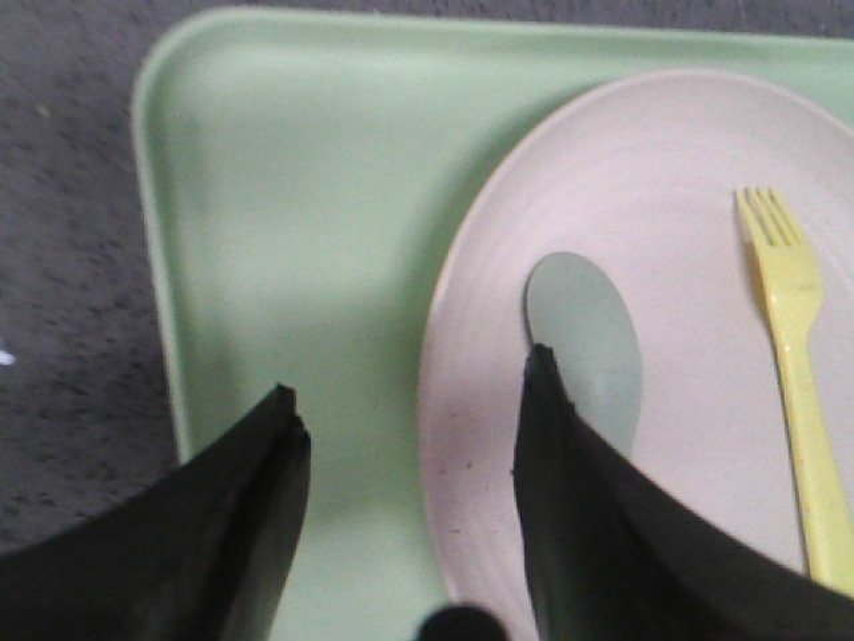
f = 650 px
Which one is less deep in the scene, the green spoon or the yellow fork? The green spoon
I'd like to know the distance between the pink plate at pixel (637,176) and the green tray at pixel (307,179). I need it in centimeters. Approx. 11.6 cm
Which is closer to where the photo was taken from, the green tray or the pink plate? The green tray
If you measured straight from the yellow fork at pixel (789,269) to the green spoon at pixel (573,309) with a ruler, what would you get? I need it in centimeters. Approx. 10.3 cm
